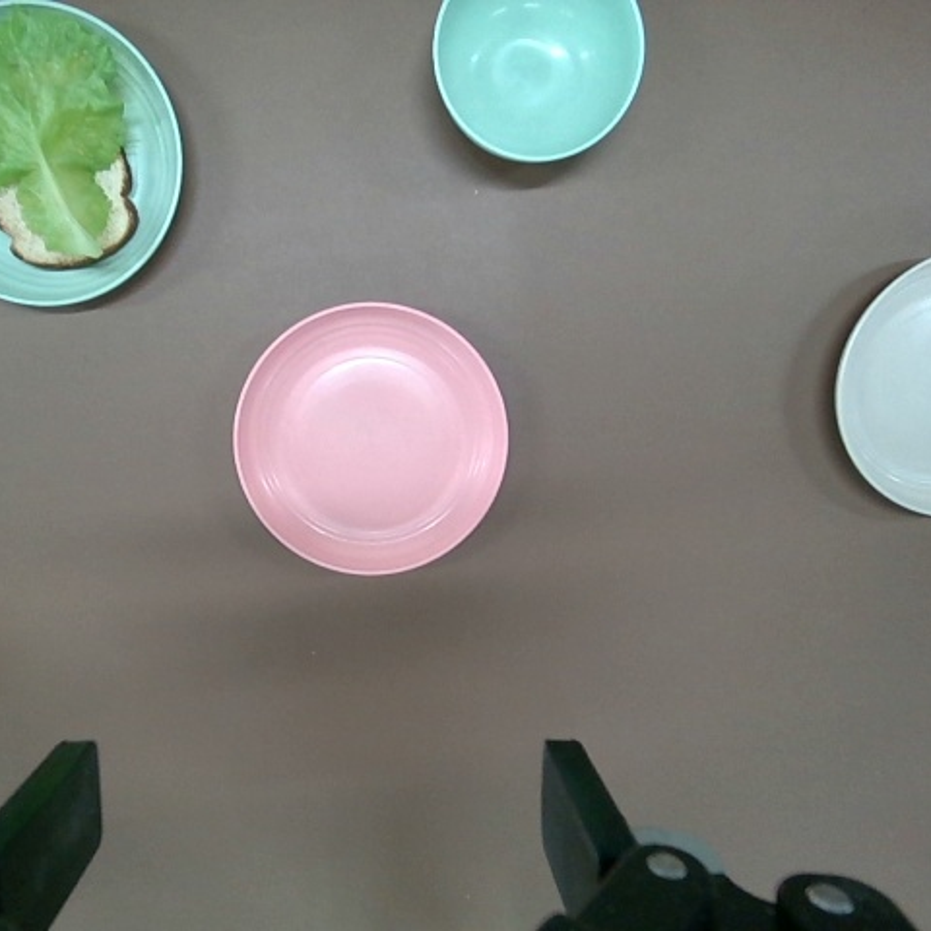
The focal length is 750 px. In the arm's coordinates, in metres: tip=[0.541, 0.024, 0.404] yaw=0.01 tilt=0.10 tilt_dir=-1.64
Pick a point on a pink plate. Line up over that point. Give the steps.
Pink plate: at (371, 439)
Spot straight below the gripper: (361, 454)
Gap right in the image ~ 0.008 m
Gap up in the image ~ 0.011 m
Image right, in the arm's axes = (cos(yaw), sin(yaw)) = (cos(0.01), sin(0.01)) = (1.000, 0.010)
Image up, in the arm's axes = (-sin(yaw), cos(yaw)) = (-0.010, 1.000)
Move = gap right * image right + gap up * image up = 0.008 * (1.000, 0.010) + 0.011 * (-0.010, 1.000) = (0.008, 0.011) m
New position = tip + move = (0.541, 0.024) + (0.008, 0.011) = (0.549, 0.035) m
Distance to move = sqrt(0.008**2 + 0.011**2) = 0.014 m
Lined up to begin with (within 0.02 m)? 0.014 < 0.02, so yes
